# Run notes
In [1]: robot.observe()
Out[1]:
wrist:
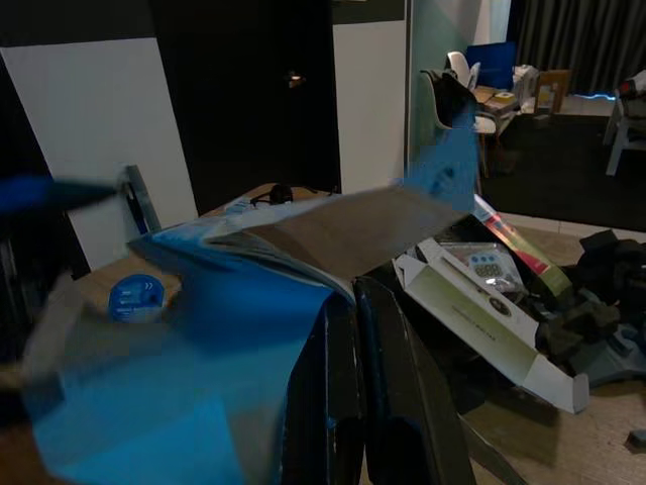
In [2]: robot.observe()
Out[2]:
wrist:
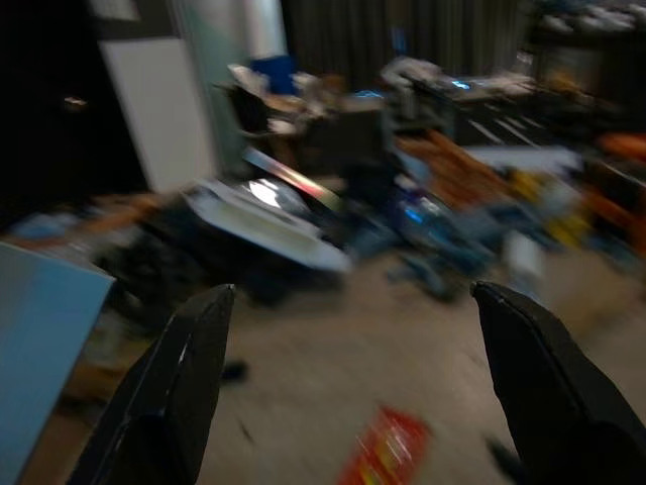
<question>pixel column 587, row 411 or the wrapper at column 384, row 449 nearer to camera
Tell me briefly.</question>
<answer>It looks like pixel column 587, row 411 is nearer.</answer>
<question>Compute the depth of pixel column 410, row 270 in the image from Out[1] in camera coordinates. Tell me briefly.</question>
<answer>37.6 cm from the camera.</answer>
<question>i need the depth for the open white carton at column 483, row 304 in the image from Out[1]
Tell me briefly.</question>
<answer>It's roughly 36.5 cm from the lens.</answer>
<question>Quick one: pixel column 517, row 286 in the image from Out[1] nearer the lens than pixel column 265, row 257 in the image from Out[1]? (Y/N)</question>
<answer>N</answer>
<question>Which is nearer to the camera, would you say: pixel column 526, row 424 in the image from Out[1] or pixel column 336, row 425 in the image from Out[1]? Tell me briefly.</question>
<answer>Pixel column 336, row 425 in the image from Out[1] is in front.</answer>
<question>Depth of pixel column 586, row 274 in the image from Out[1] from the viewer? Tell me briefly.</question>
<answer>Around 42.6 cm.</answer>
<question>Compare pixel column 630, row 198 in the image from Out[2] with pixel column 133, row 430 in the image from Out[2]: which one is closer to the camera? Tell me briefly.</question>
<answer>Pixel column 133, row 430 in the image from Out[2] is closer to the camera.</answer>
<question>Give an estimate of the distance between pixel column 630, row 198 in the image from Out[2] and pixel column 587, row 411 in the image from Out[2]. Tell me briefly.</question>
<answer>Around 46.6 cm.</answer>
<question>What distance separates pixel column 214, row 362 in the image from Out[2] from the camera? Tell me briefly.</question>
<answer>Depth: 9.0 cm.</answer>
